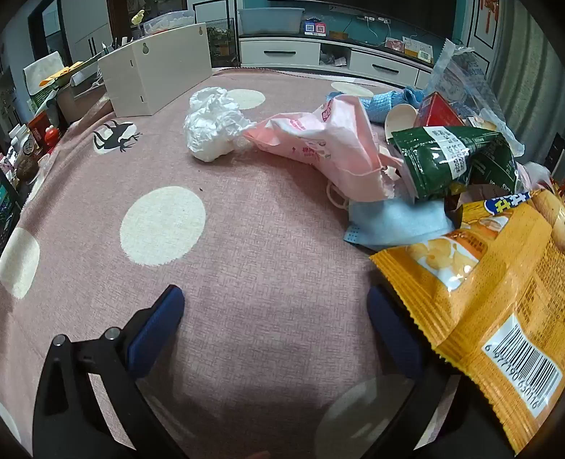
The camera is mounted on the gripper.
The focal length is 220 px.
closest to cam between the crumpled white tissue wad @ <211, 125> and the soft pink printed plastic bag @ <330, 145>?
soft pink printed plastic bag
Please compare pixel <353, 356> and pixel <264, 114> and say which is nearer to the camera.
pixel <353, 356>
Estimate how far from the lens pixel <200, 250> is. Give it in inches.
5.3
For this image, determine the depth of pixel <230, 197>. Give it in inches.
6.3
Distance of pixel <164, 224> from the lens in inches?
5.7
Based on this photo, what's the distance between the crumpled white tissue wad @ <211, 125> and the soft pink printed plastic bag @ <330, 145> in inches?
3.9
